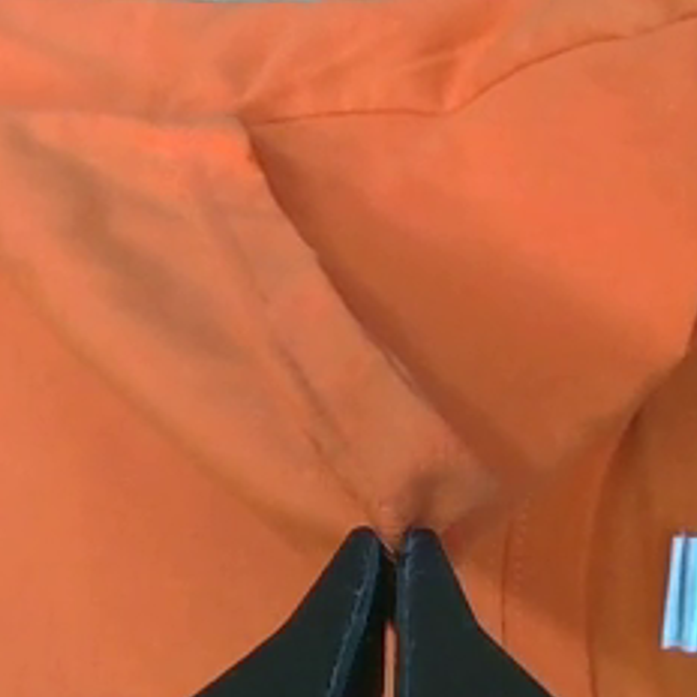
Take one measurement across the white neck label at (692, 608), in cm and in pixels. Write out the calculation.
Actual size ≈ 2.7 cm
Edges: (692, 536), (692, 653)
Size in the image = 653 − 536 = 117 px
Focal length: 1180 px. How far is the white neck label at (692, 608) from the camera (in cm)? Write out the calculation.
Distance from the camera = focal length × actual size ÷ size in the image = 1180 × 2.7 ÷ 117 = 27.2 cm
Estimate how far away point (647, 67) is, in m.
0.254
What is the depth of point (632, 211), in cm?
25.5
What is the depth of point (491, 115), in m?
0.263
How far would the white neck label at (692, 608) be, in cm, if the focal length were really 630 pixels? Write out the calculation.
Distance from the camera = focal length × actual size ÷ size in the image = 630 × 2.7 ÷ 117 = 14.5 cm
